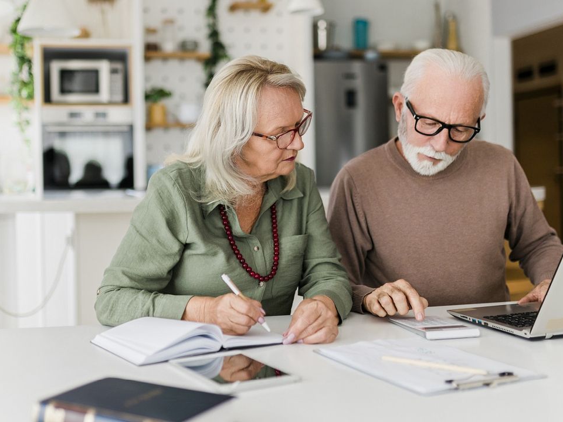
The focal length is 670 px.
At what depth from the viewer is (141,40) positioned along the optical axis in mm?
4986

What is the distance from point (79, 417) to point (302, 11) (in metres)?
3.95

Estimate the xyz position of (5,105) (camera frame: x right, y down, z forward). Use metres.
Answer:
(-2.26, -0.87, 5.43)

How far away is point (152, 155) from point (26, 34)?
1839mm

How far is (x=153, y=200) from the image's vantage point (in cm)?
148

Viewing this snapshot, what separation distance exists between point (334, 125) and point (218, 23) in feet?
4.15

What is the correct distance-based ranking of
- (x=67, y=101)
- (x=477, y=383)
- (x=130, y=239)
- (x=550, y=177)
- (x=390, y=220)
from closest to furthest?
(x=477, y=383) < (x=130, y=239) < (x=390, y=220) < (x=67, y=101) < (x=550, y=177)

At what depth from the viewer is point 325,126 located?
18.1 feet

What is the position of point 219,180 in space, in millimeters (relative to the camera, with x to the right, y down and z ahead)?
(-142, -70, 1531)

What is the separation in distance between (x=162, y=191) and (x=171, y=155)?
234 millimetres

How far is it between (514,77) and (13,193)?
649cm

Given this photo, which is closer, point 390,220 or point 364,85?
point 390,220

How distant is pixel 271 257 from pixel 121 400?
833 millimetres

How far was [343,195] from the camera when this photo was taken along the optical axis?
192cm

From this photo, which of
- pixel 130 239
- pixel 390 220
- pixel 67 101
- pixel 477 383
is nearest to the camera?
pixel 477 383

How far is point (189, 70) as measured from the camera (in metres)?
5.48

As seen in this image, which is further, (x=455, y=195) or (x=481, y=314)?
(x=455, y=195)

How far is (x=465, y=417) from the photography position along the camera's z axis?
0.86 meters

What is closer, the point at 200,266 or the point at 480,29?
the point at 200,266

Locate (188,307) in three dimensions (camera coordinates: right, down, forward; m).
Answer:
(-0.19, 0.19, 1.34)

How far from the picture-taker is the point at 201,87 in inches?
217

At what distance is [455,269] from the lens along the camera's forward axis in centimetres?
191

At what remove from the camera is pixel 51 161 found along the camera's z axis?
4.98m
